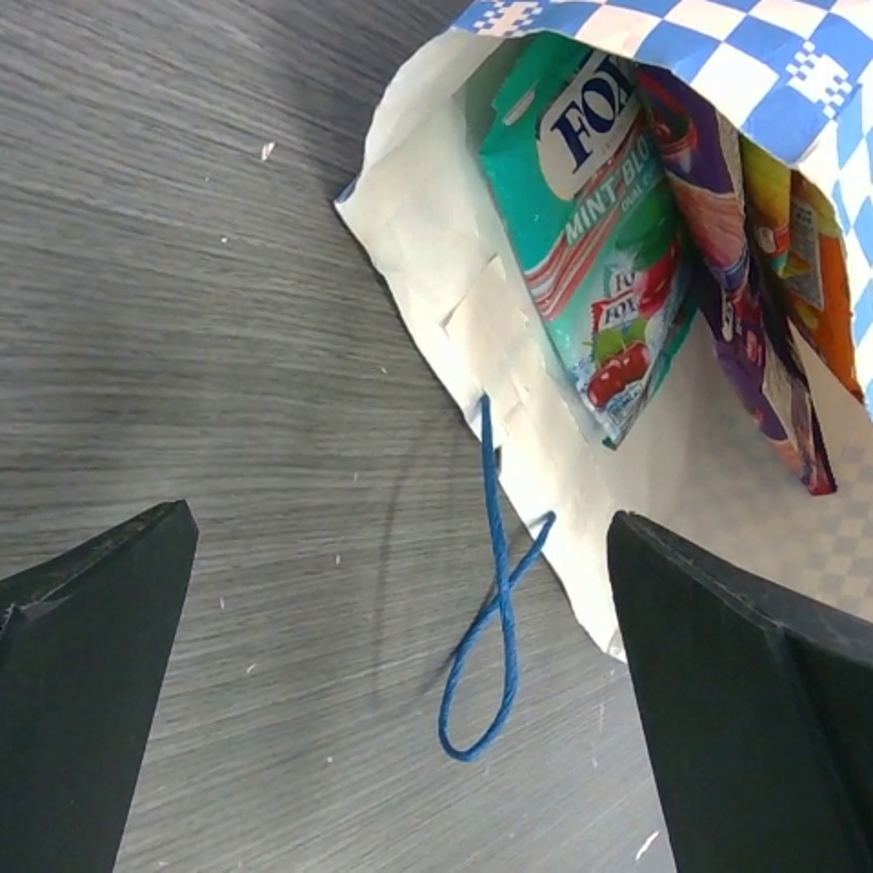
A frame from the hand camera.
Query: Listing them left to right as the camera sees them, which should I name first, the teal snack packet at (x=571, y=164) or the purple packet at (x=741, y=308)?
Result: The teal snack packet.
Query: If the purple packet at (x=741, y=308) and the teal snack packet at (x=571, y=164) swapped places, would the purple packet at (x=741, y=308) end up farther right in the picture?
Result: No.
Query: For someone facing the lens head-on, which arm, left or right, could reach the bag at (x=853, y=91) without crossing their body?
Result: Left.
